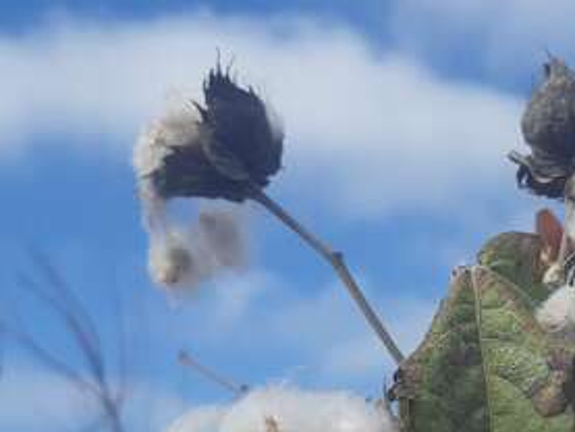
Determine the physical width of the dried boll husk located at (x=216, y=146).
Approx. 3.5 centimeters.

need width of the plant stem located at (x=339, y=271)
Approx. 0.4 centimeters.

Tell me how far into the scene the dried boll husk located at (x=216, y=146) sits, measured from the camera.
Approx. 68.2 centimeters.

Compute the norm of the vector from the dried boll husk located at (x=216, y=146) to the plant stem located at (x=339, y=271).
Approx. 8.4 centimeters.

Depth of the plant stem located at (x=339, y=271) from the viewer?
Approx. 62.5 centimeters.

